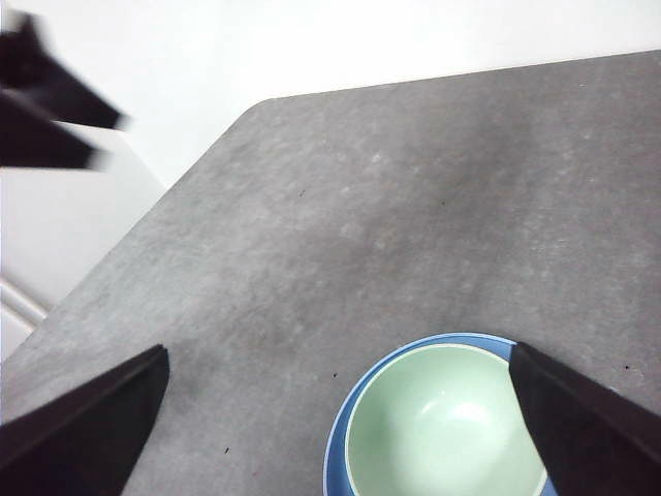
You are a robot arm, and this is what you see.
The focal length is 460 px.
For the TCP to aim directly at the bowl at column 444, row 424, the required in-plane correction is 8.4 centimetres right and 19.4 centimetres down.
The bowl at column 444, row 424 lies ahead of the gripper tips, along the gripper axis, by 19.1 centimetres.
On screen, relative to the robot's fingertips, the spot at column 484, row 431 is lower.
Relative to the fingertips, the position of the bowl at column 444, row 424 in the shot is lower.
